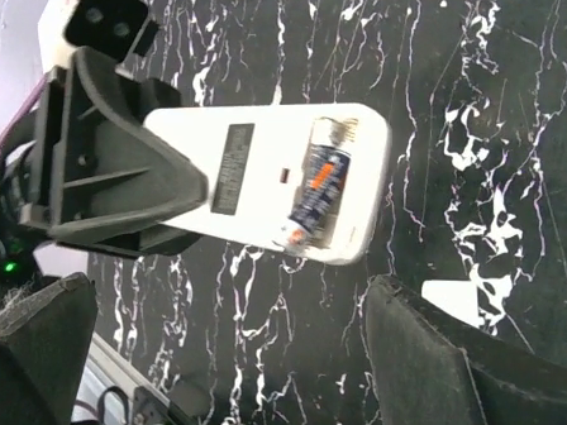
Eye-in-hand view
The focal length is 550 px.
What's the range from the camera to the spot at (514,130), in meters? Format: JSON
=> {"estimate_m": 0.329}
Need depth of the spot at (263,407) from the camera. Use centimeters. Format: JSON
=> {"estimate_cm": 49.7}
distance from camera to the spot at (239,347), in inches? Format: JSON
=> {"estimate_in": 20.7}
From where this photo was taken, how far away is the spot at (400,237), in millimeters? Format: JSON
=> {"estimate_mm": 389}
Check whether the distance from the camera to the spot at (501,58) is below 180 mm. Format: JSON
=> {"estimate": false}
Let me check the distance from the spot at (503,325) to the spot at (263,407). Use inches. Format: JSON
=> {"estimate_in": 9.8}
